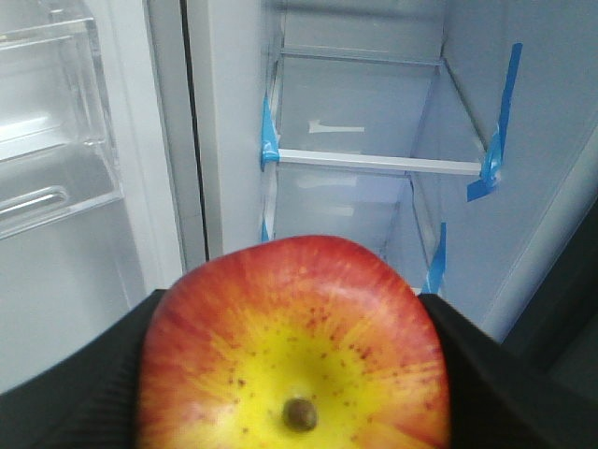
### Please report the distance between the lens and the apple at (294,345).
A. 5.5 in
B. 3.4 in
B.

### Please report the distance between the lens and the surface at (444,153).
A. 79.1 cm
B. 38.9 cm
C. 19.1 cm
A.

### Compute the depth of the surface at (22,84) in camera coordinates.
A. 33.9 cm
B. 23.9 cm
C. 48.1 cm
B.

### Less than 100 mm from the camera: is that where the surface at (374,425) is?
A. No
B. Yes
B.

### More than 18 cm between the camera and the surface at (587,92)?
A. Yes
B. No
A.

